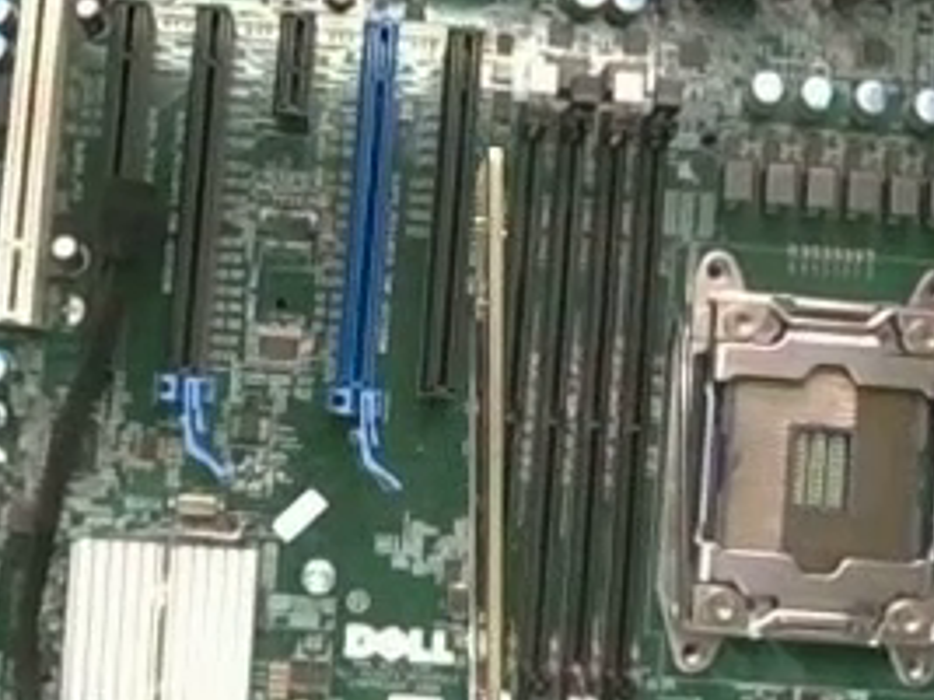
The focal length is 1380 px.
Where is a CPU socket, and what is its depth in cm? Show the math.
Location: (813, 502)
Endpoints: (810, 640), (828, 301)
Size in the image = sqrt((828 - 810)^2 + (640 - 301)^2) = 339 px
Physical size: about 8.3 cm
Depth = focal length * physical size / size in the image = 1380 * 8.3 / 339 = 33.8 cm
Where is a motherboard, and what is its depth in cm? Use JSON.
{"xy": [603, 194], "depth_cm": 34.0}
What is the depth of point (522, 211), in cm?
33.9
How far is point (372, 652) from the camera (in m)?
0.334
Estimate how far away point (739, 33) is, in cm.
34.6
